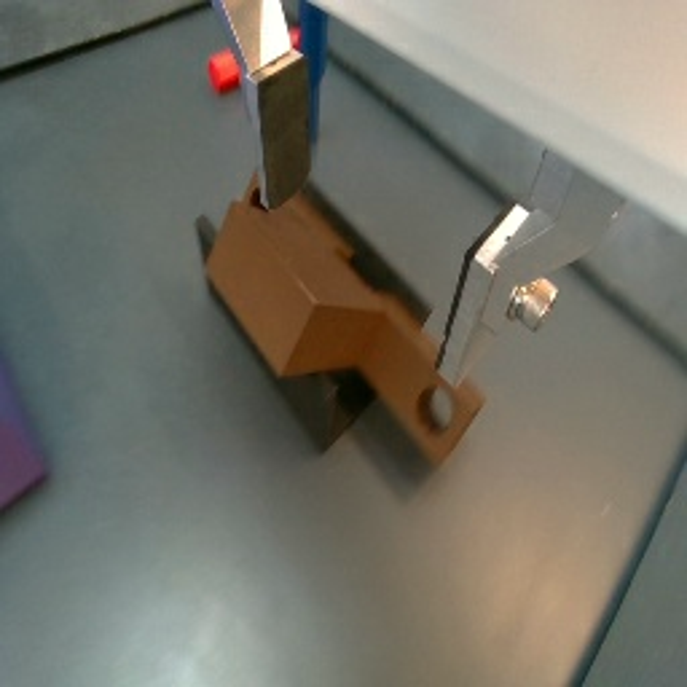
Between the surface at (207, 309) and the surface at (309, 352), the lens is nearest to the surface at (309, 352).
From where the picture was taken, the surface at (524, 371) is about 28.3 cm away.
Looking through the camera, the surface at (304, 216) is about 29.1 cm away.
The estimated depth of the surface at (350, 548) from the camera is 22.1 cm.
